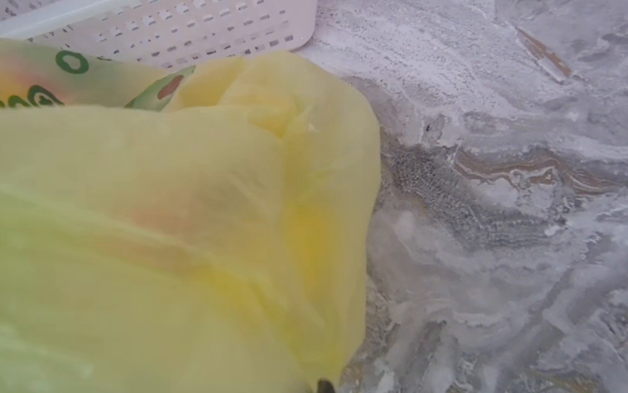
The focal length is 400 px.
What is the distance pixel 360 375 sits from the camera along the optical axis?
196mm

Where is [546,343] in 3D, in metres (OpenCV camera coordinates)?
(0.105, 0.062, 0.188)

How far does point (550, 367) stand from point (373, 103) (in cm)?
16.4

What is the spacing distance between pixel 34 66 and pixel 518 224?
246mm

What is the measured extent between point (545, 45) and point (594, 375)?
0.181 meters

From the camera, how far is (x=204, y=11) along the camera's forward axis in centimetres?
21.9

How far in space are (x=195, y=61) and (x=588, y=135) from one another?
23.8 centimetres

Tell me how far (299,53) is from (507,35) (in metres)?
0.142

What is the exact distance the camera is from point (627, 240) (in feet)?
0.652

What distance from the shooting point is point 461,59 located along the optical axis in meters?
0.264

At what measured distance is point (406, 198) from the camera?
0.230 metres

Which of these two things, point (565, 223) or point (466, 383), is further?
point (565, 223)

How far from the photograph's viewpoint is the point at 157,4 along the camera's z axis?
0.665 feet

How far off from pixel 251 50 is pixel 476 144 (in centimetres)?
15.5

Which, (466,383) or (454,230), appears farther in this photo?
(454,230)

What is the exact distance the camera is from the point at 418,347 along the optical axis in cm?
19.7

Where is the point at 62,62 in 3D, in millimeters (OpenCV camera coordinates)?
(-122, -61, 190)

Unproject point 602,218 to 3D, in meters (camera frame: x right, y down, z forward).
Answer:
(0.144, 0.010, 0.205)

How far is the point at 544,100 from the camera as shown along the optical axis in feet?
0.785

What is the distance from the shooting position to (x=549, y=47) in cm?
25.4
